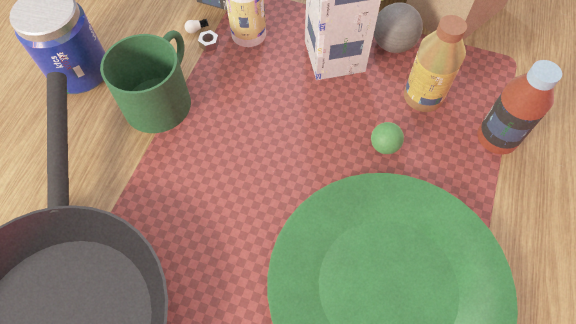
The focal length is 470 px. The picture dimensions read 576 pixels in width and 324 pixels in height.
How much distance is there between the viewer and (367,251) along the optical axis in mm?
529

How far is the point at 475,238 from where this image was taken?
0.525 m

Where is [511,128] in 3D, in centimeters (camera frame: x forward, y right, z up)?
(54.1, 25.7, 3.9)

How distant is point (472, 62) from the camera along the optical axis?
0.660 m

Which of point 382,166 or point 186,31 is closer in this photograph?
point 382,166

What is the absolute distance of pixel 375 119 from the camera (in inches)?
24.28

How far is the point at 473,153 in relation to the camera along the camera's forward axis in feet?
1.941

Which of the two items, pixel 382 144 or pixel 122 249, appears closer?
pixel 122 249

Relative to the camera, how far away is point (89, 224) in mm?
523

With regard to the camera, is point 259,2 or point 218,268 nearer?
point 218,268

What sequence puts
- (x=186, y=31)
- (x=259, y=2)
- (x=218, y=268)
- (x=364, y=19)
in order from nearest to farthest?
(x=218, y=268)
(x=364, y=19)
(x=259, y=2)
(x=186, y=31)

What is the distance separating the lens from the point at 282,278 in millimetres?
505

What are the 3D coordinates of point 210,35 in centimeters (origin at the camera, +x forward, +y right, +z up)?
(67.5, -11.1, 18.2)

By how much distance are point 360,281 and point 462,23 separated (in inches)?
12.04

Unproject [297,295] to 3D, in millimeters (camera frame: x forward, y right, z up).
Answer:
(500, 10, -142)

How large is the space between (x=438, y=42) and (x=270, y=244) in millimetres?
298

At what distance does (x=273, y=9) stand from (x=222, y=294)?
42.7 cm

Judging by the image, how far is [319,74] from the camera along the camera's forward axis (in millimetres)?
636

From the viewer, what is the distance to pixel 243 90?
64.0 centimetres

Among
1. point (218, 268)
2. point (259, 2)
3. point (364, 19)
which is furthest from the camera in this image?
point (259, 2)

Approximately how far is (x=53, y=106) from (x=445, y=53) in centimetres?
45.7

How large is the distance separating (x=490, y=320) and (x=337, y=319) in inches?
6.20

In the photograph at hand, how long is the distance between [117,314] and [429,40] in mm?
460
